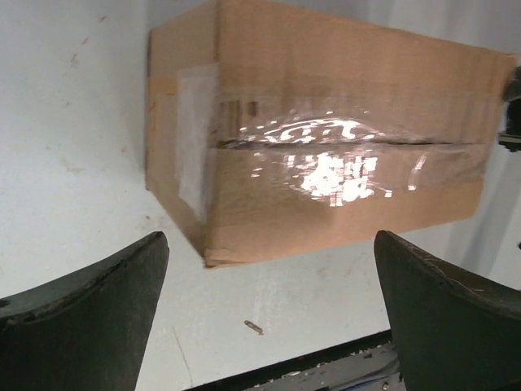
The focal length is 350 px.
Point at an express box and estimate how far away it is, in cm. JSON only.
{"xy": [352, 73], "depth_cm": 13.8}
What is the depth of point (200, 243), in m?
0.133
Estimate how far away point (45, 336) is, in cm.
6.9
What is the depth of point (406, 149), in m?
0.168
